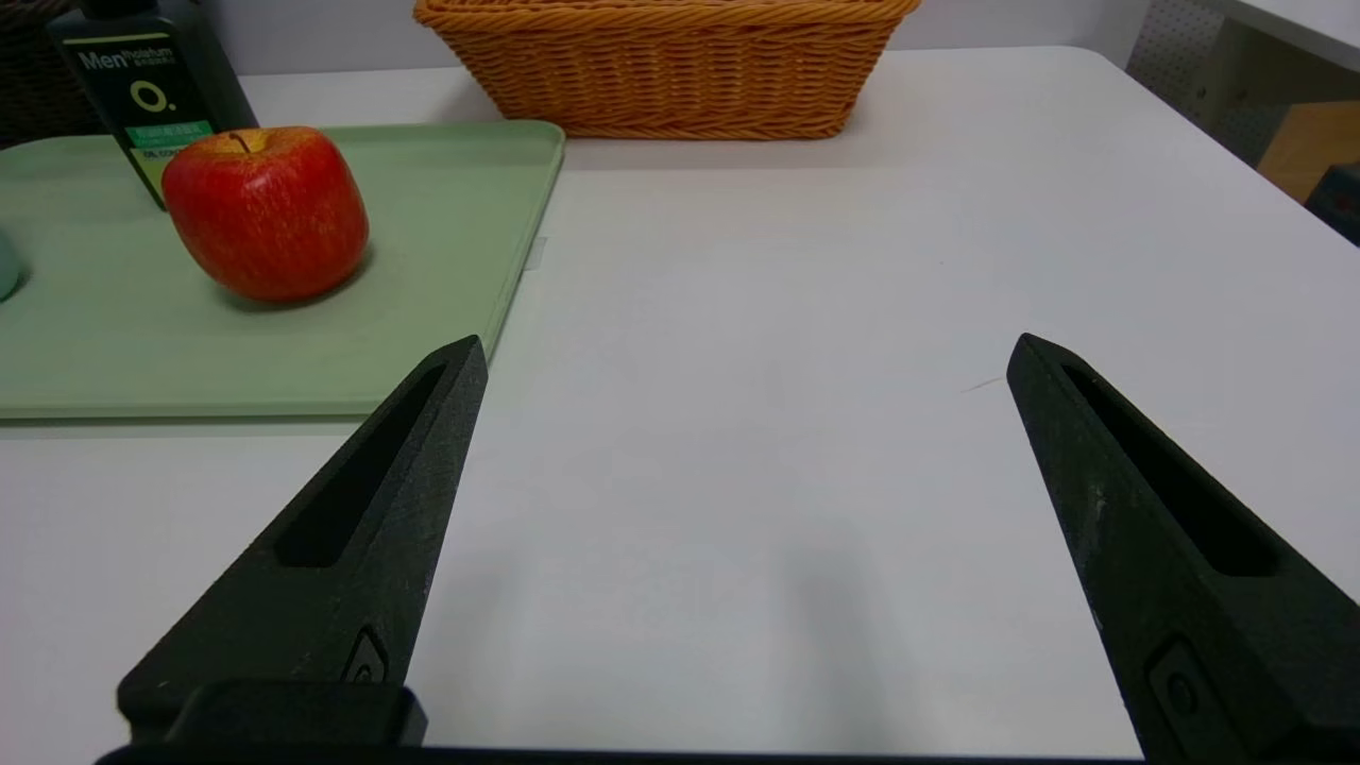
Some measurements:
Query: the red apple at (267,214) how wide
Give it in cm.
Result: 7.5 cm
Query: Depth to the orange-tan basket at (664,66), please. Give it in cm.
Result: 40.3 cm
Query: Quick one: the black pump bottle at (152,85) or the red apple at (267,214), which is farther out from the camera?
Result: The black pump bottle
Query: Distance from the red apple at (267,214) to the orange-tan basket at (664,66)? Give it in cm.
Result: 23.2 cm
